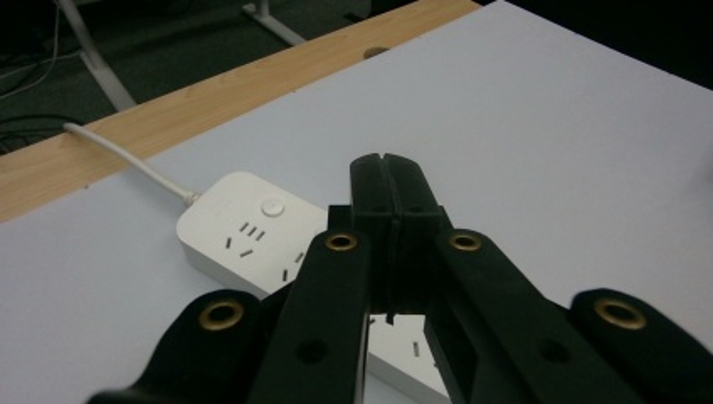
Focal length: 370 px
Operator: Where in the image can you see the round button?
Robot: (273, 207)
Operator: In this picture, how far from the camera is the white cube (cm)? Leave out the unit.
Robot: No white cube visible
